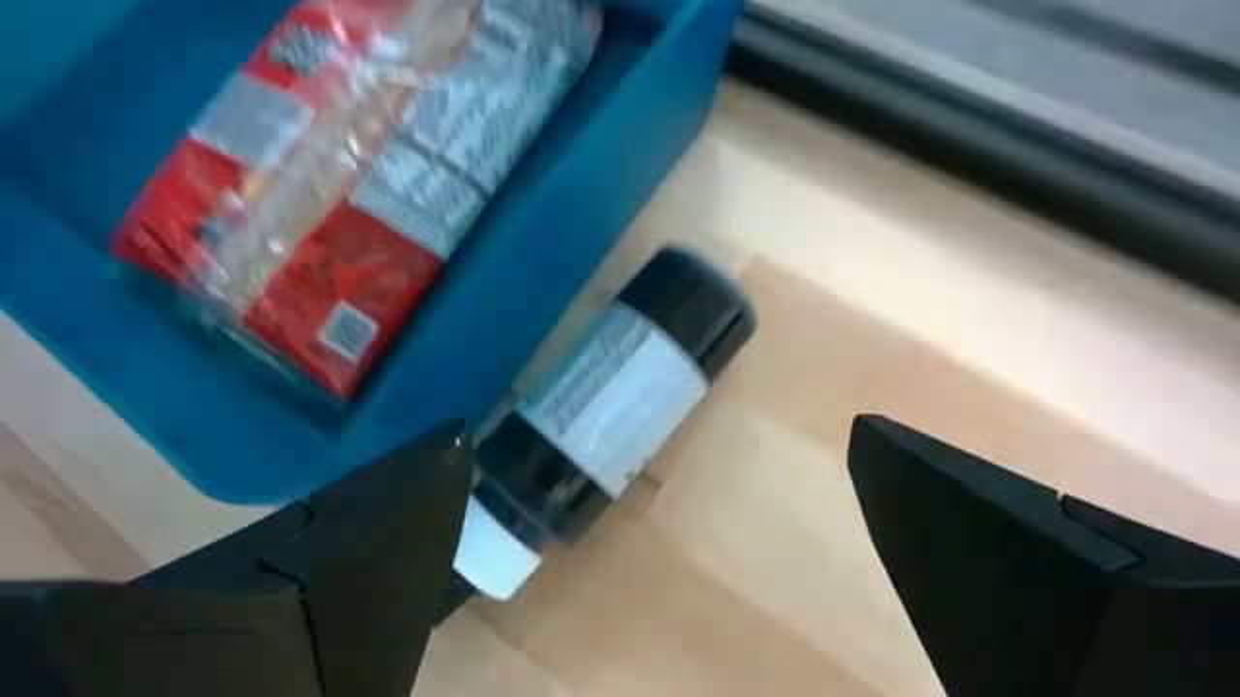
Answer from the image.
### The white label at (609, 405) less wide than 10 mm?
(1) No
(2) Yes
1

### Give me the depth of the white label at (609, 405).
(1) 494 mm
(2) 150 mm
(3) 272 mm
(4) 897 mm
2

